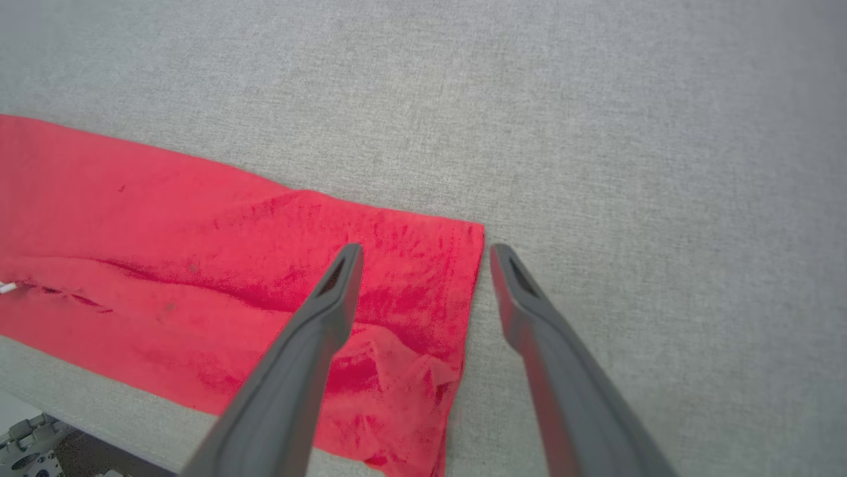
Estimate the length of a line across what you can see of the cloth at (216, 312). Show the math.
Physical size ≈ 13.7 cm
Endpoints: (194, 408), (250, 174)
Size in the image = sqrt((250 - 194)^2 + (408 - 174)^2) = 241 px
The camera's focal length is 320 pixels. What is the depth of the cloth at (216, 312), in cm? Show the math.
Depth = focal length * physical size / size in the image = 320 * 13.7 / 241 = 18.2 cm
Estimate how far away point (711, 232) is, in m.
0.169
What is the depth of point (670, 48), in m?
0.206
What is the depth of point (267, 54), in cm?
23.7
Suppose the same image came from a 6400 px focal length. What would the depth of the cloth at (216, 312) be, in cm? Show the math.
Depth = focal length * physical size / size in the image = 6400 * 13.7 / 241 = 363.8 cm
